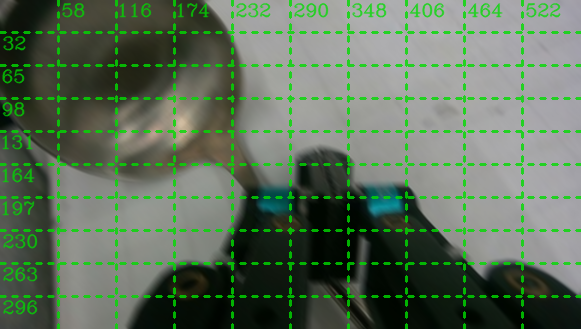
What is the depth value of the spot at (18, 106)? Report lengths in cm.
8.7
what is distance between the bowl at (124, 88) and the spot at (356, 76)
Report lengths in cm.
9.1
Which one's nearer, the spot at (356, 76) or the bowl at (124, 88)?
bowl at (124, 88)
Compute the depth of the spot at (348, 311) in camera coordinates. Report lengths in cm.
8.4
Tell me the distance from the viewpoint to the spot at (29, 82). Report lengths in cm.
8.8
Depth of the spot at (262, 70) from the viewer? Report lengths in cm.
13.7
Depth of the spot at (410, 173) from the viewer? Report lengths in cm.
11.1
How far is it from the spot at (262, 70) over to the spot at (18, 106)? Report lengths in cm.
8.7
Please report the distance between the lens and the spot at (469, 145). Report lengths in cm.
11.3
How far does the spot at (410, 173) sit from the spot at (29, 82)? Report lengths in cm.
12.7
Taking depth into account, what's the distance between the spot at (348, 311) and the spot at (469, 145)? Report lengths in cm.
7.7
